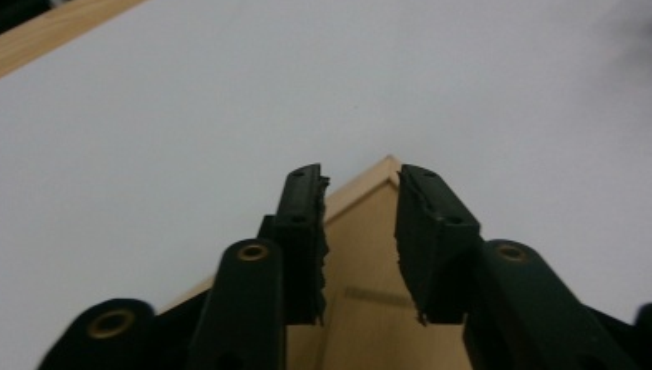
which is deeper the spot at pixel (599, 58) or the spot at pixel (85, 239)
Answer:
the spot at pixel (599, 58)
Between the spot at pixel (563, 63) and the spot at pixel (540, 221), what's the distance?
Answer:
approx. 11 centimetres
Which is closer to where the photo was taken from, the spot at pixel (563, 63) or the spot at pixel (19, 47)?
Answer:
the spot at pixel (563, 63)
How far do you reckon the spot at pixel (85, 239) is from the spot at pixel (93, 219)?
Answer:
approx. 1 centimetre
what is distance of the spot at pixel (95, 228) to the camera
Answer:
approx. 19 centimetres
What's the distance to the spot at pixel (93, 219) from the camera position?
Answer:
approx. 20 centimetres
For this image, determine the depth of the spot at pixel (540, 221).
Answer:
approx. 17 centimetres
